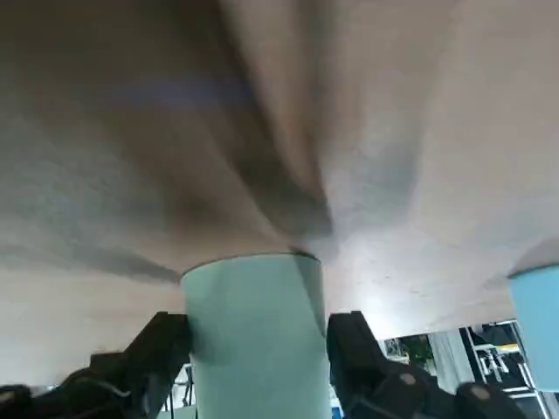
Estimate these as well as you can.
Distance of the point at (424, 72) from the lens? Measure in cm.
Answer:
6.7 centimetres
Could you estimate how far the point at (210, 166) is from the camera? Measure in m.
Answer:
0.088 metres
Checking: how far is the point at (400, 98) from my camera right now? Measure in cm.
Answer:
7.3 centimetres
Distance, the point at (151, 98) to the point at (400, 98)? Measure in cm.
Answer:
5.2 centimetres
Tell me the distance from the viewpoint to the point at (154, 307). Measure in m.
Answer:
0.222 metres
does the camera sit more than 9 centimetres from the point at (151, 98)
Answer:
no
